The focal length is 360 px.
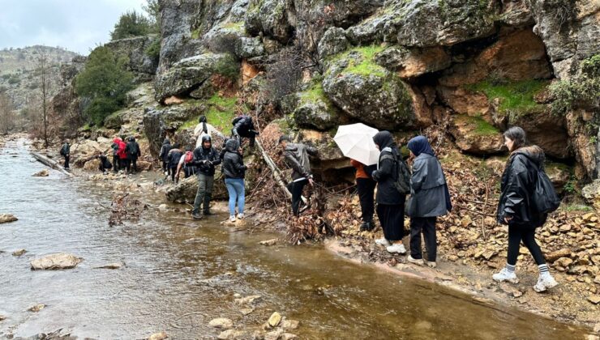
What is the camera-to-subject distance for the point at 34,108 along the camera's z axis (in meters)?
52.7

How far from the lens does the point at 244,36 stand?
56.8 feet

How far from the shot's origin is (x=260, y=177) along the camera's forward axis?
33.2 ft

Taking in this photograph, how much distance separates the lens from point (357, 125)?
24.5 ft

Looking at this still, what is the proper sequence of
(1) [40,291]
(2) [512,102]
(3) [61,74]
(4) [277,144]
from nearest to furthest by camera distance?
(1) [40,291], (2) [512,102], (4) [277,144], (3) [61,74]

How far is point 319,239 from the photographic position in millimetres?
7207

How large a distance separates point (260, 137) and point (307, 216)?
4.70 metres

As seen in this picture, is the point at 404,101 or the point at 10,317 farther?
the point at 404,101

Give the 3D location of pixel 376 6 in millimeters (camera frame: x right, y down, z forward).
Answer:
(2239, -4774, 10602)

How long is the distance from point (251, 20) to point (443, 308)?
15326 millimetres

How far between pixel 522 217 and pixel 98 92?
104ft

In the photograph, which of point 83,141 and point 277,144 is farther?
point 83,141

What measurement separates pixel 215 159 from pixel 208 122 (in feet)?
22.7

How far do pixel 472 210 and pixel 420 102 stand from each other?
3.27 meters

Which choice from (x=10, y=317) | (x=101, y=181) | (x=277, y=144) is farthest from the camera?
(x=101, y=181)

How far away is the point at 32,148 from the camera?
3378 centimetres

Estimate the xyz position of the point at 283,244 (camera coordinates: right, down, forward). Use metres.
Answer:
(-0.32, 1.44, 7.04)

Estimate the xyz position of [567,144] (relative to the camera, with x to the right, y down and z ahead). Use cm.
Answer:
(543, -52, 737)

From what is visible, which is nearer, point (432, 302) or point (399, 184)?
point (432, 302)

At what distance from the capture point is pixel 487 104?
27.9ft

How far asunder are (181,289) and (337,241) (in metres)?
3.18

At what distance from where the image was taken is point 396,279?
528 centimetres

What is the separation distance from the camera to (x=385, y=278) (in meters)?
5.32
